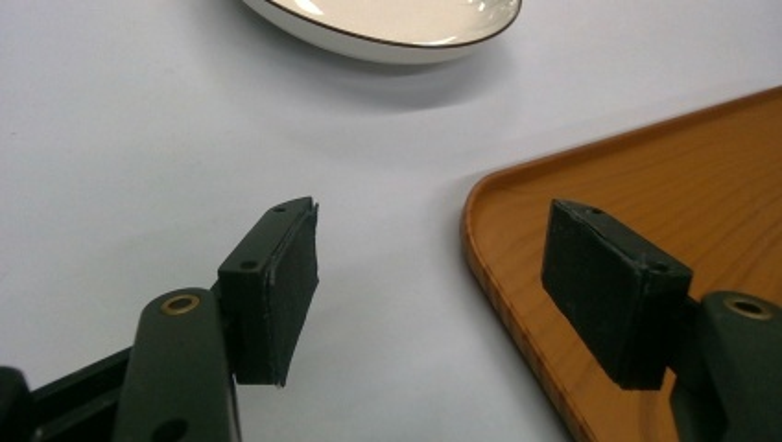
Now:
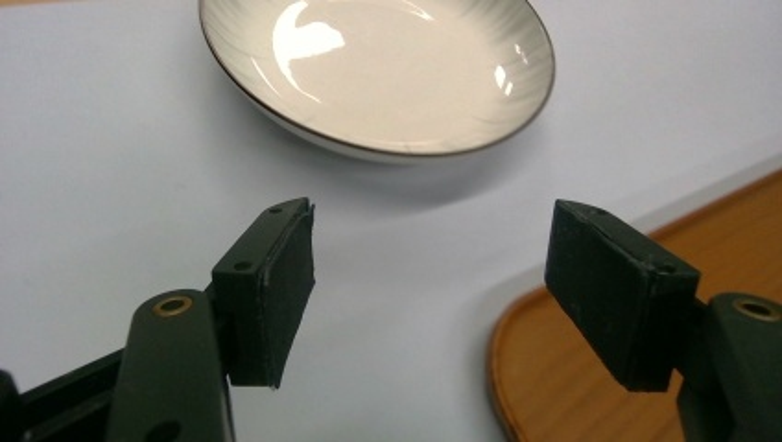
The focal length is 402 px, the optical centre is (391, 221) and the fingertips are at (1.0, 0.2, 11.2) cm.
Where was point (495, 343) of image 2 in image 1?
[467, 225]
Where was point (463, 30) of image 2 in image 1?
out of view
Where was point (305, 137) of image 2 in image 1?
[296, 32]
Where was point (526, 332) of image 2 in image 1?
[495, 212]
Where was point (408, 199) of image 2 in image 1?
[393, 102]
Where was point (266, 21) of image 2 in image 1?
out of view
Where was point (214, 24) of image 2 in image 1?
out of view
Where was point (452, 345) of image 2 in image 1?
[428, 220]
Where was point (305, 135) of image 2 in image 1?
[296, 29]
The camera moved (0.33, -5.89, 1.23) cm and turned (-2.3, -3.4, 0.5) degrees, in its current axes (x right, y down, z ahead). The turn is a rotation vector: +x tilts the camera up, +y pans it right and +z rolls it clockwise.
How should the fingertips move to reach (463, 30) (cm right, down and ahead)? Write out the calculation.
In image 1: out of view, so can't triangulate
Estimated depth ≈ 25.6 cm
Right of the camera ≈ 4.7 cm
Down from the camera ≈ -12.3 cm
From the fingertips = (right, down, depth) - fingertips = (4.7, -12.3, 25.6) - (1.0, 0.2, 11.2) = (3.7, -12.5, 14.4) cm
If I closed now, would that point be between the fingertips? no
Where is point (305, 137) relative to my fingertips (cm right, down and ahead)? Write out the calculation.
In image 1: (296, 32)
Lens distortion: small
With the camera's turn undone = (296, 32) rotated by (2.3, 3.4, -0.5) degrees = (318, 15)
Disparity in y = 15 - 137 = -122 px
Pixels from centre = 15 - 221 = -206 px
Depth = (focal length * move down - pixels from centre * move ahead) / disparity = (402 * (-5.89) - (-206) * 1.23) / (-122) = (-2367.78 - (-253.38)) / (-122) = -2114.4 / (-122) = 17.3 cm
Right of the camera = (x - centre x) * depth / focal length = (305 - 391) * 17.3 / 402 = -3.7 cm
Down from the camera = (y - centre y) * depth / focal length = (137 - 221) * 17.3 / 402 = -3.6 cm
From the fingertips = (right, down, depth) - fingertips = (-3.7, -3.6, 17.3) - (1.0, 0.2, 11.2) = (-4.7, -3.8, 6.1) cm
If I closed now, would that point be between the fingertips? no
